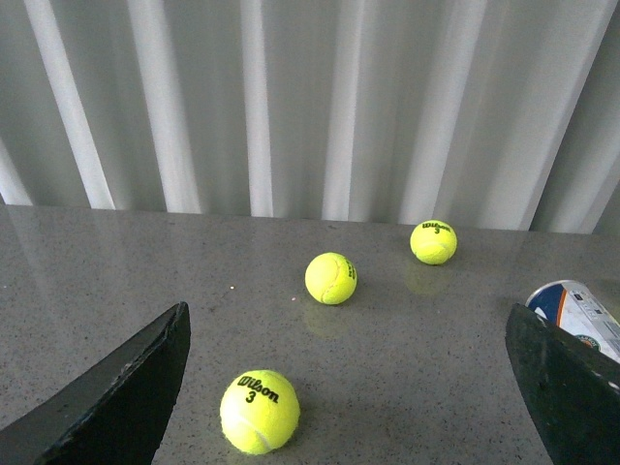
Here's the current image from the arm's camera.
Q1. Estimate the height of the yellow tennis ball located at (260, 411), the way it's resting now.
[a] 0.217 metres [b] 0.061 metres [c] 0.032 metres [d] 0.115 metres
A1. [b]

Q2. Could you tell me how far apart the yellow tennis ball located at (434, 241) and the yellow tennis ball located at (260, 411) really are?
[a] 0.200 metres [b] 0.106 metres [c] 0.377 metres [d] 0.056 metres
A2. [c]

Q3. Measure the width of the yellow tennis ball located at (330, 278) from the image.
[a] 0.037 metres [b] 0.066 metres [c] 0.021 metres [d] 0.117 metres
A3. [b]

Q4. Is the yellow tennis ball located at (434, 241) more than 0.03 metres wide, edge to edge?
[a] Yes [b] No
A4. [a]

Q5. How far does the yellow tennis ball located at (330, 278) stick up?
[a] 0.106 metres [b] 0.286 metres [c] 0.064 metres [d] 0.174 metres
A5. [c]

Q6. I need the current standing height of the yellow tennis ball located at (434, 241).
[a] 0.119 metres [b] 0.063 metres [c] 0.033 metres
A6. [b]

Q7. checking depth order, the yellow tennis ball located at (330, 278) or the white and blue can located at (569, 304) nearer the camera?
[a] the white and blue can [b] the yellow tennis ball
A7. [a]

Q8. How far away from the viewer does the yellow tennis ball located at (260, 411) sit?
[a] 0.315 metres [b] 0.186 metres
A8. [a]

